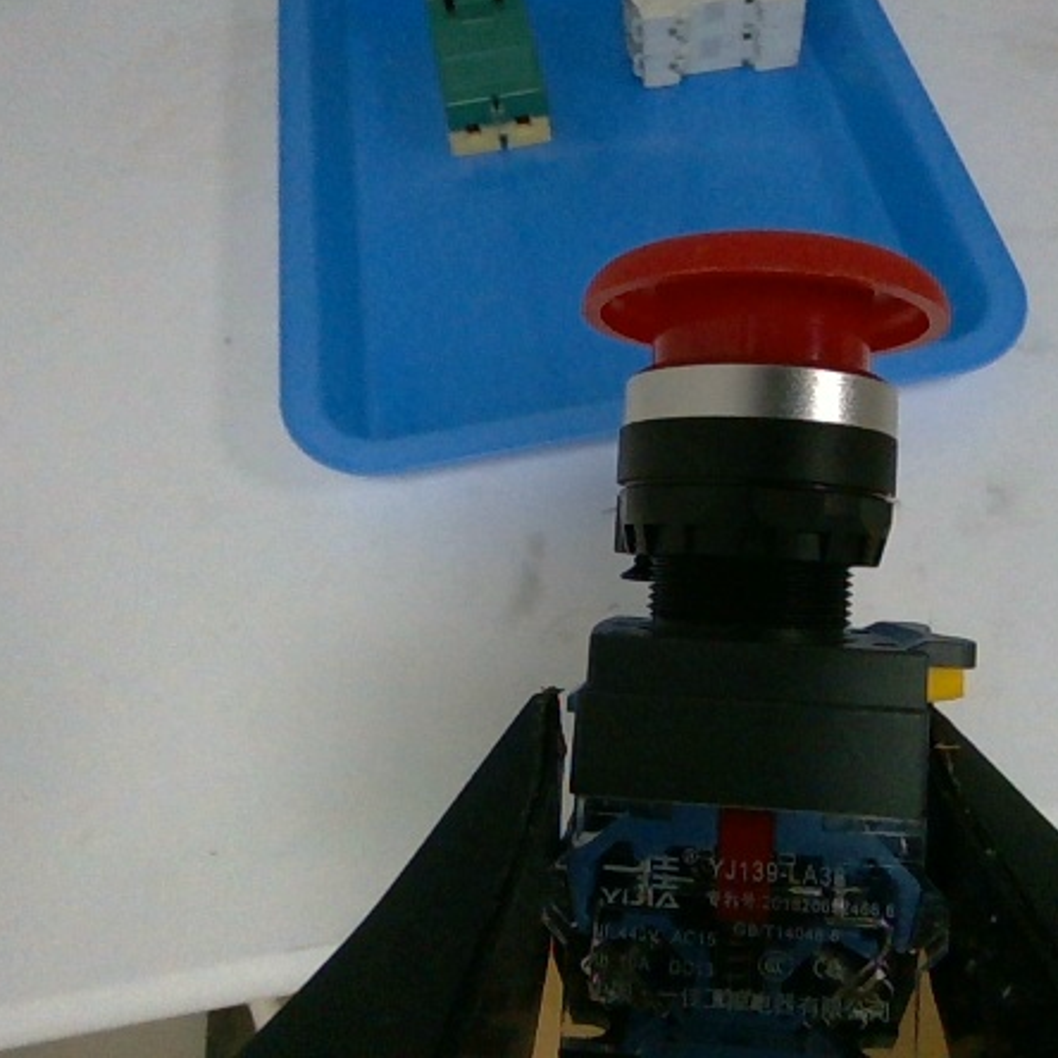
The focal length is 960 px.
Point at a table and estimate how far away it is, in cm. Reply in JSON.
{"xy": [86, 632], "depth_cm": 31.3}
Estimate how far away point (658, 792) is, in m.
0.080
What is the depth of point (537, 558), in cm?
32.2
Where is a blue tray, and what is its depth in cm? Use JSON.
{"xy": [349, 272], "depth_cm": 37.0}
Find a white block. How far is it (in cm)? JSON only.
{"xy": [711, 5], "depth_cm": 40.4}
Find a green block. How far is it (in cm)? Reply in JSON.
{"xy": [482, 36], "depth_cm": 40.5}
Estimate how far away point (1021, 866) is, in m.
0.074
